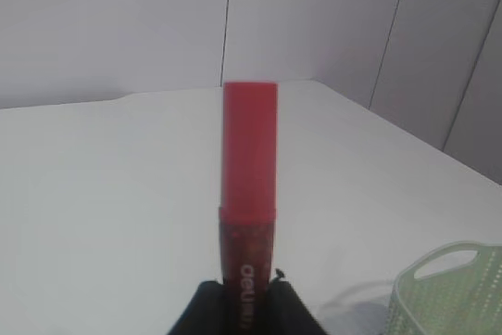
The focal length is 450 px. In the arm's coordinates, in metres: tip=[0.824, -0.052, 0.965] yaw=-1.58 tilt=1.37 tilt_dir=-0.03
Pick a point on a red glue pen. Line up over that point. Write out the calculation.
Red glue pen: pixel (250, 173)
Where the gripper would land: (245, 314)
Error right in the picture ≈ -0.004 m
Error up in the picture ≈ 0.004 m
Picture right, in the arm's axes = (cos(yaw), sin(yaw)) = (cos(-1.58), sin(-1.58)) = (-0.009, -1.000)
Picture up, in the arm's axes = (-sin(yaw), cos(yaw)) = (1.000, -0.009)
Move = error right * picture right + error up * picture up = -0.004 * (-0.009, -1.000) + 0.004 * (1.000, -0.009) = (0.004, 0.004) m
New position = tip + move = (0.824, -0.052) + (0.004, 0.004) = (0.828, -0.048) m
Length of the move = sqrt(0.004^2 + 0.004^2) = 0.006 m
Lined up to begin with (within 0.02 m)? 0.006 < 0.02, so yes
